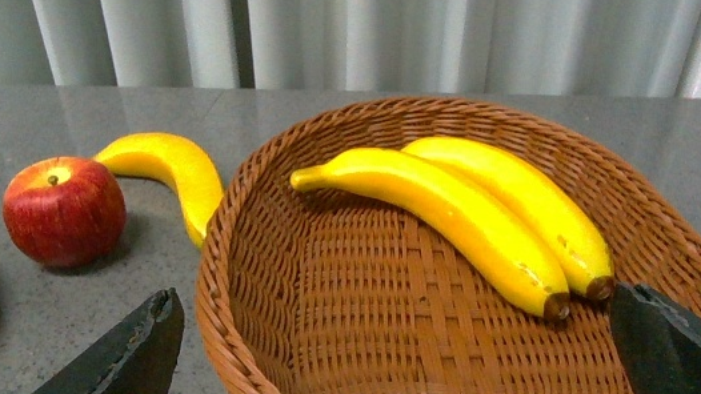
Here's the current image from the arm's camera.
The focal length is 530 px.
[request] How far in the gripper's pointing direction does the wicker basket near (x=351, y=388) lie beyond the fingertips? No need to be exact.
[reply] approx. 10 cm
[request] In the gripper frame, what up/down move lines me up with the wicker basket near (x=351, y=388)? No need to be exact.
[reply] down 15 cm
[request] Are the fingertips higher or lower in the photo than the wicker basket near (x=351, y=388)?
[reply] higher
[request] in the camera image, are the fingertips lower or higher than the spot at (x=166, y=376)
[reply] higher
